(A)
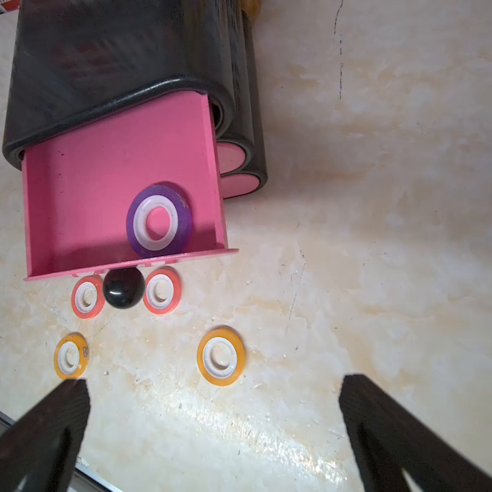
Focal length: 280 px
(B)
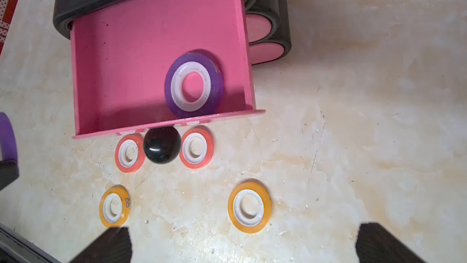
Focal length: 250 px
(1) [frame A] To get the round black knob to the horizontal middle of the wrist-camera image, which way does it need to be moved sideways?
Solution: right
